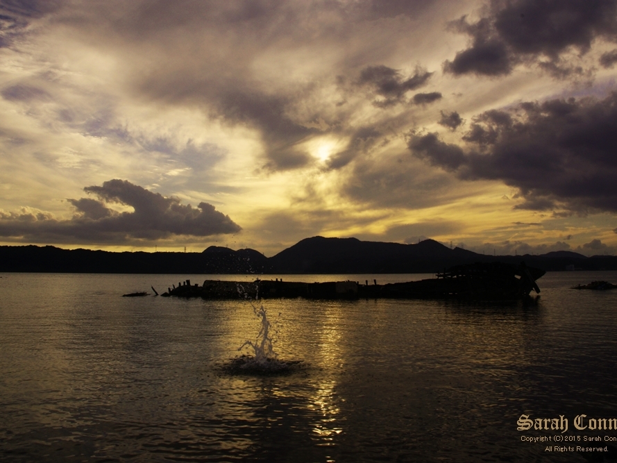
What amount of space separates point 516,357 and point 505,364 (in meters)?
2.11

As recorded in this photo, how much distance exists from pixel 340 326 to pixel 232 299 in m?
36.3

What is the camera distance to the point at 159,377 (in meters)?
18.0

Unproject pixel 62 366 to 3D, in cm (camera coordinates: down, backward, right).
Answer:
(637, -2010, -1161)

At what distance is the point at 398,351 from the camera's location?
23.4 meters

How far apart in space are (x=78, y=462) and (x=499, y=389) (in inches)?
554

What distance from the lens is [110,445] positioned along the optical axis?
11165 millimetres

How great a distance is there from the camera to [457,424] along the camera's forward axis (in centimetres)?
1271

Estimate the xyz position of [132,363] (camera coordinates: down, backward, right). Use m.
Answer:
(6.44, -20.82, -8.60)

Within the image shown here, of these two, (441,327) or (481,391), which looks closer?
(481,391)

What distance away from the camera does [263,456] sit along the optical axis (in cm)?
1055

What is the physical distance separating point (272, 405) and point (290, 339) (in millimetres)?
13832

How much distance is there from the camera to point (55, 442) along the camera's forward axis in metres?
11.4

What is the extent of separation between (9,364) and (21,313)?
29989 millimetres

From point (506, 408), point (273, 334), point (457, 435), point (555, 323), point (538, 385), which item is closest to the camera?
point (457, 435)

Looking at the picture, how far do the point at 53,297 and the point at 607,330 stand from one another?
75680 millimetres

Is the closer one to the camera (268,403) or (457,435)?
(457,435)

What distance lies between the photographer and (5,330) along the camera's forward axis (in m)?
32.2

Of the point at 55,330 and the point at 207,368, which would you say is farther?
the point at 55,330

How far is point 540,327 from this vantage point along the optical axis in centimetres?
3413

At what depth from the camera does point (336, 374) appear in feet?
60.2

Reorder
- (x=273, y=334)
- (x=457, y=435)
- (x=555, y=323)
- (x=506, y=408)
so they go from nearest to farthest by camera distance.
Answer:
(x=457, y=435)
(x=506, y=408)
(x=273, y=334)
(x=555, y=323)

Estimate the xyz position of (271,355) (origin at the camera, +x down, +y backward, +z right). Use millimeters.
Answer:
(6426, -22195, -1910)
